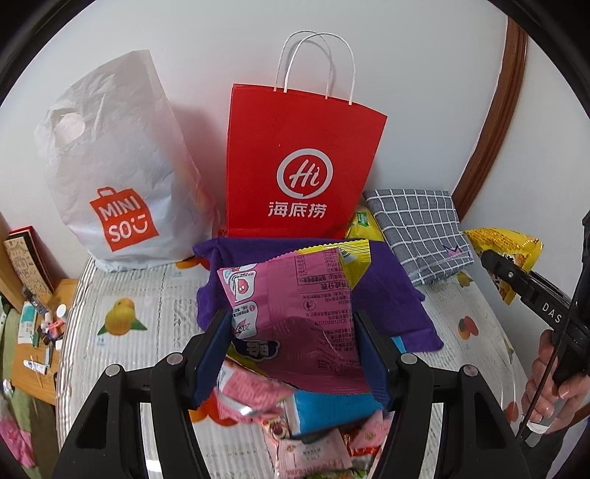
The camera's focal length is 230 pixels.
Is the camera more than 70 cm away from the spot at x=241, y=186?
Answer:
No.
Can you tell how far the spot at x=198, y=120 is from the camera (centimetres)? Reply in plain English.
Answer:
Looking through the camera, the spot at x=198, y=120 is about 30.7 cm away.
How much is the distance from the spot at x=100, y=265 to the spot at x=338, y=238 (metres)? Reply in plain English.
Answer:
The 3D distance between the spot at x=100, y=265 and the spot at x=338, y=238 comes to 0.454 m.
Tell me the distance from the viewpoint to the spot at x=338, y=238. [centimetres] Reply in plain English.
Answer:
In camera coordinates, the spot at x=338, y=238 has a depth of 43.5 cm.
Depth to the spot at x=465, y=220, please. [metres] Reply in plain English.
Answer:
The estimated depth of the spot at x=465, y=220 from the camera is 0.591 m.
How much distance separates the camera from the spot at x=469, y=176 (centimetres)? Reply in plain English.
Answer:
The camera is separated from the spot at x=469, y=176 by 51.5 cm.
